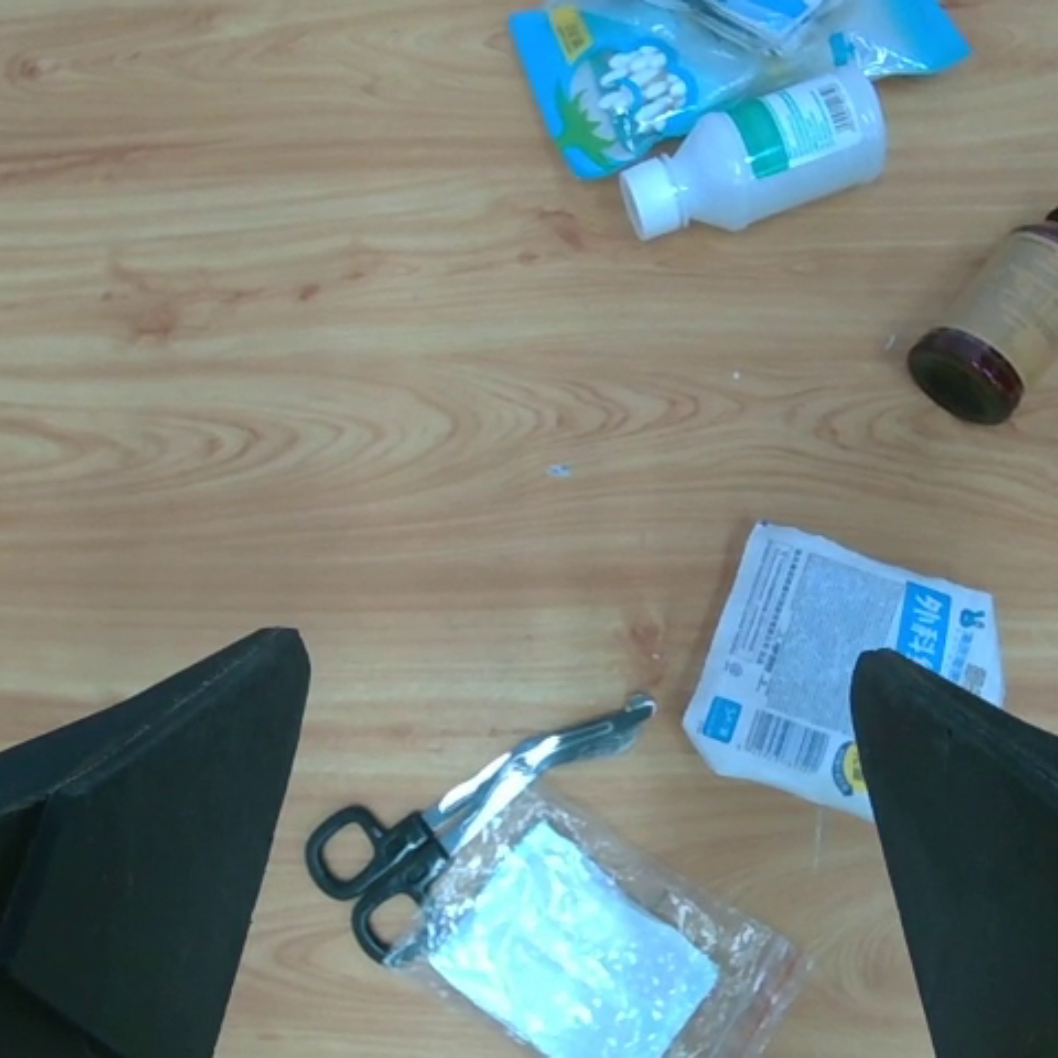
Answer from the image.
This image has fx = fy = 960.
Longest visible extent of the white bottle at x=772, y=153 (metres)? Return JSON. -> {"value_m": 0.102}
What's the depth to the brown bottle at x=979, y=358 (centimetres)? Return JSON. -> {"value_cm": 34.2}
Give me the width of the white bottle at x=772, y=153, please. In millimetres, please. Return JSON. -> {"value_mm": 43}
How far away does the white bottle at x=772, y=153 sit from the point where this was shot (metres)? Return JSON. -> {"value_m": 0.361}
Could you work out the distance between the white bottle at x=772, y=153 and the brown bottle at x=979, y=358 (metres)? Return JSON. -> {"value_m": 0.110}
